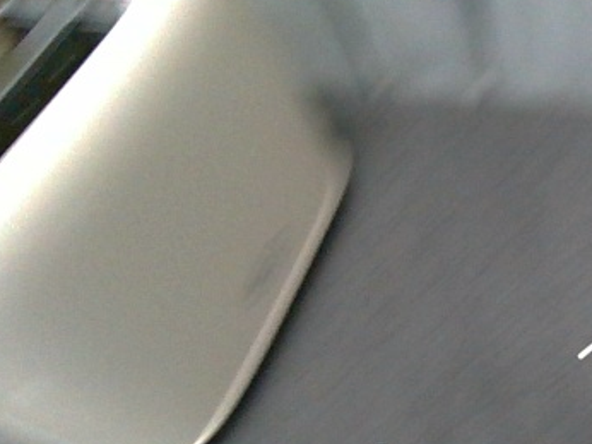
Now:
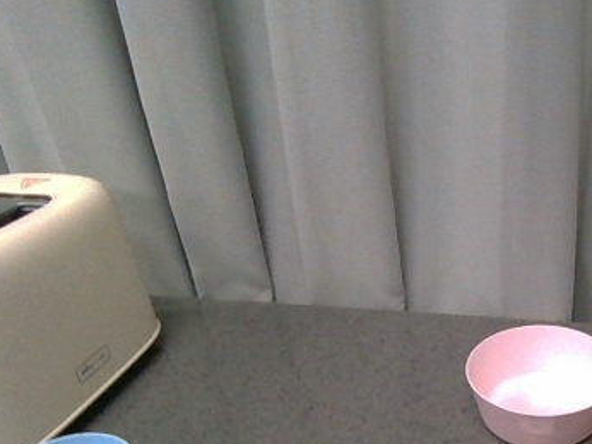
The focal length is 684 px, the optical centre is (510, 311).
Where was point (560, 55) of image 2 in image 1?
out of view
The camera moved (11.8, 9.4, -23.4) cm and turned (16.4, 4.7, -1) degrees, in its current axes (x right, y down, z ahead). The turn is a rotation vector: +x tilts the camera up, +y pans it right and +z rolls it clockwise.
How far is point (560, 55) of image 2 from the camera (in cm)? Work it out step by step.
In image 1: out of view, so can't triangulate
Depth by eye ≈ 55.3 cm
